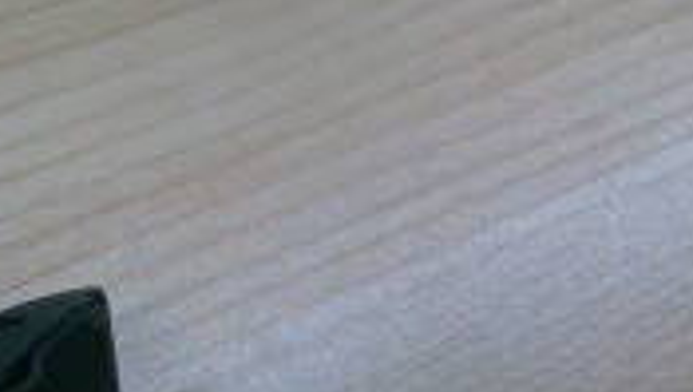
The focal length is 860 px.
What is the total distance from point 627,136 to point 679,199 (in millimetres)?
12

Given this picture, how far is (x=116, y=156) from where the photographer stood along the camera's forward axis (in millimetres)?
123

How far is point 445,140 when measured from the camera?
0.12 metres

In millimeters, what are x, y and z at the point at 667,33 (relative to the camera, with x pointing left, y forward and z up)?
(-48, 128, 24)

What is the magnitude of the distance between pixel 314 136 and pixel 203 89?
0.061 ft

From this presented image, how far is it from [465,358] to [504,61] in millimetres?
47

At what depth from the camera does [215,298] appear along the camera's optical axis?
11.1cm

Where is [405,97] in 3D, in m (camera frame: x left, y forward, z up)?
(-0.009, 0.125, 0.014)

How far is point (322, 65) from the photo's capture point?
12.9cm

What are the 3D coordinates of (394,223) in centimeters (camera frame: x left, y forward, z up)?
(-0.7, 11.4, -0.4)

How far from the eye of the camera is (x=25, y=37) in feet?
0.45

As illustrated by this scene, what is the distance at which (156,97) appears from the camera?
0.422 ft

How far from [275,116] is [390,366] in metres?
0.04

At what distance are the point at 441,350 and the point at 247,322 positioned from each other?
0.081 feet

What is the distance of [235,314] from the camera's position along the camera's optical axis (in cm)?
10.9

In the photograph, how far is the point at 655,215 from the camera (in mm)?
112

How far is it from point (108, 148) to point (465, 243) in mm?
52

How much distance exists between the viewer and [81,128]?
0.13m
